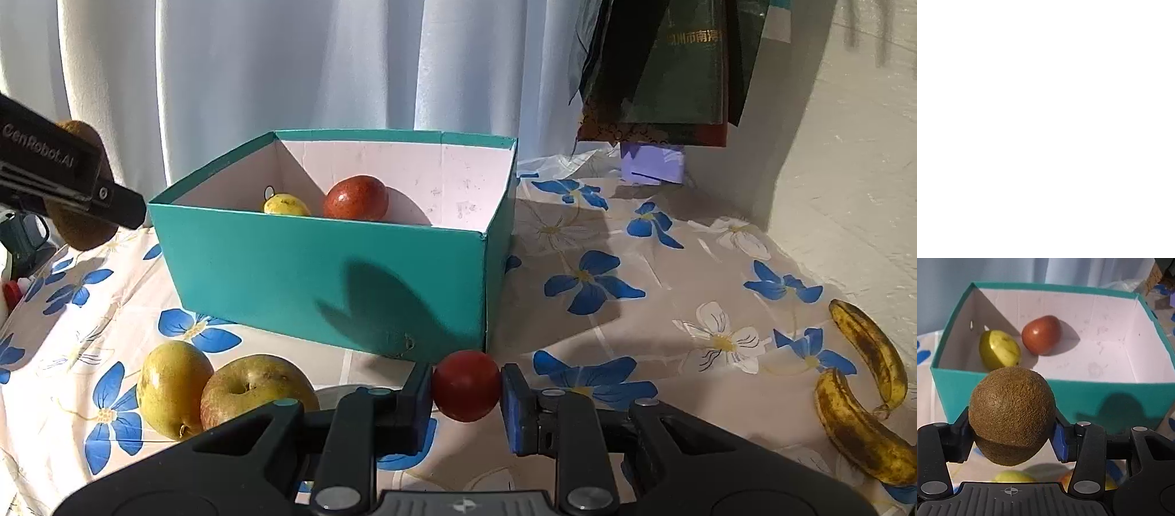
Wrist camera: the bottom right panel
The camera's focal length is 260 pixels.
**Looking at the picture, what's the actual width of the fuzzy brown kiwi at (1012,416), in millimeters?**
The physical width of the fuzzy brown kiwi at (1012,416) comes out to 40 mm.

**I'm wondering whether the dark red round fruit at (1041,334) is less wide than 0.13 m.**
yes

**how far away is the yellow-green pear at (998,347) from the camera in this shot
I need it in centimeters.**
The depth of the yellow-green pear at (998,347) is 37.2 cm.

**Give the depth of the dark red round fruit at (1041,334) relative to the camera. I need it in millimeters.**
The camera is separated from the dark red round fruit at (1041,334) by 394 mm.

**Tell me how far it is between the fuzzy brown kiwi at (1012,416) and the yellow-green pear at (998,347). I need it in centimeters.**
The direct distance between the fuzzy brown kiwi at (1012,416) and the yellow-green pear at (998,347) works out to 26.7 cm.

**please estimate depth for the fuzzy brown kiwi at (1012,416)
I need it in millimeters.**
In this image, the depth of the fuzzy brown kiwi at (1012,416) is roughly 107 mm.

